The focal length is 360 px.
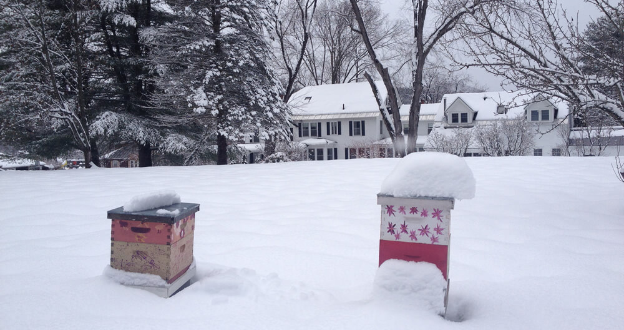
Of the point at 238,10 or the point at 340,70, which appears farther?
the point at 340,70

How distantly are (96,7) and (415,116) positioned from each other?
1164 cm

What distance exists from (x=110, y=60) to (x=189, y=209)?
507 inches

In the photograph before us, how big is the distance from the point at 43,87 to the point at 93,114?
214 cm

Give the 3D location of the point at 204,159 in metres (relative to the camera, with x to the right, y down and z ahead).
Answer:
(-4.95, -0.27, 16.53)

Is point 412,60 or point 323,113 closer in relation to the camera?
point 412,60

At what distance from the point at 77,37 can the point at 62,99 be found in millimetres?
2048

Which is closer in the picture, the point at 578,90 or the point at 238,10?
the point at 578,90

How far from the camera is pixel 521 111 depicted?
2366 centimetres

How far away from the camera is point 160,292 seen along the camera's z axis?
2.45 meters

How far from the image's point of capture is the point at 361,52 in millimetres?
26672

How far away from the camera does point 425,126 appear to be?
99.0 ft

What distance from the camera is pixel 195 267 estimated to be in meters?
2.84

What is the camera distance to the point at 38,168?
3303 cm

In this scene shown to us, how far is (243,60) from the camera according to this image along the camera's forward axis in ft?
41.6

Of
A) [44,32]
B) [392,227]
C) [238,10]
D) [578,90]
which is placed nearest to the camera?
[392,227]

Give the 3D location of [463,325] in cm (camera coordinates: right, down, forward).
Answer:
(92, 97, 216)

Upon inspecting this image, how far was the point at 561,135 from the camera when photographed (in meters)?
22.3

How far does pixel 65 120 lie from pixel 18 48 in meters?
2.81

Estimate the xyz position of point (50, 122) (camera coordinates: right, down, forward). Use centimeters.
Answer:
(-962, -155, 1318)

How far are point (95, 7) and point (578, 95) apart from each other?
13.9 m

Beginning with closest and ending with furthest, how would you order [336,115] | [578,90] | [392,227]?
[392,227], [578,90], [336,115]

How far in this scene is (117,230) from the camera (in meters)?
2.47
